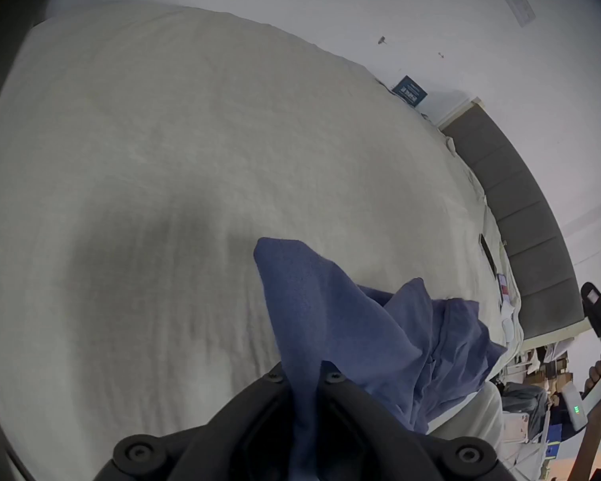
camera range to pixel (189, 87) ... 221 millimeters
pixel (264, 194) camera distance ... 211 millimeters
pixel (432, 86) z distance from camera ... 877 millimeters
